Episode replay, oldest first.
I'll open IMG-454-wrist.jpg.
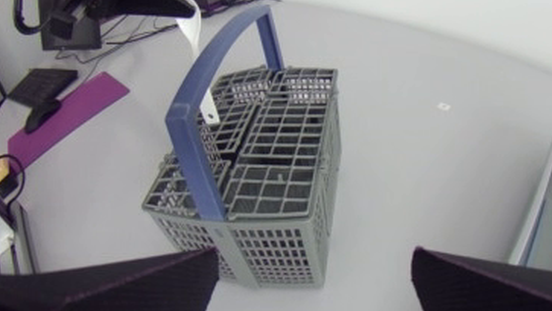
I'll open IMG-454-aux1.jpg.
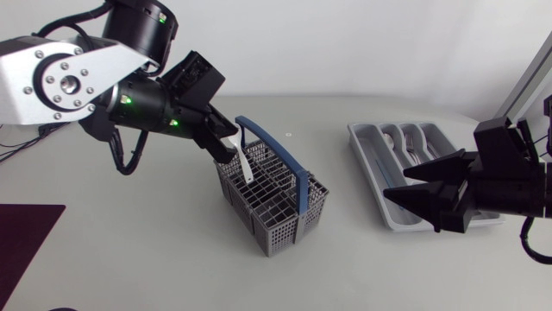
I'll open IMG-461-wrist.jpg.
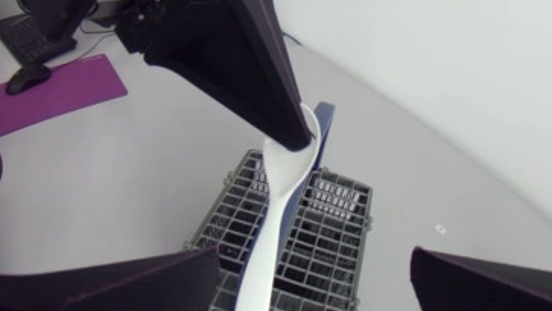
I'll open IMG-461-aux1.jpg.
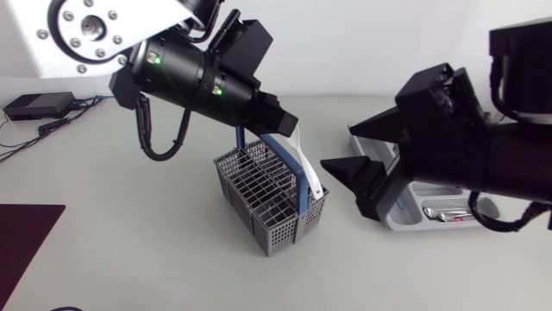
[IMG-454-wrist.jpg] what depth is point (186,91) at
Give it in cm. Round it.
22
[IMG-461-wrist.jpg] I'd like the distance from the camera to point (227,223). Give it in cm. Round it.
31
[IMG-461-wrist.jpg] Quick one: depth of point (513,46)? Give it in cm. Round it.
55
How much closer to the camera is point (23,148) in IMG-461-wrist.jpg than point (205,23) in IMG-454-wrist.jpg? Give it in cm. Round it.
50
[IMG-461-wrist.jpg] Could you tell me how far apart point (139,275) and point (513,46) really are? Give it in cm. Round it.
74
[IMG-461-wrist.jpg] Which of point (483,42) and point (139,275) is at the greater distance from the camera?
point (483,42)
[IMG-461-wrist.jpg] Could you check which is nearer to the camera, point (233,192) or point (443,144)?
point (233,192)
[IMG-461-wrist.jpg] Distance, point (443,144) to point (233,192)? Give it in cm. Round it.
57
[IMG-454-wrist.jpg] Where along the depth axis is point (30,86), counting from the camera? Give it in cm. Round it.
96
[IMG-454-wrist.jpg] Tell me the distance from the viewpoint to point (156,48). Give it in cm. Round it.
93
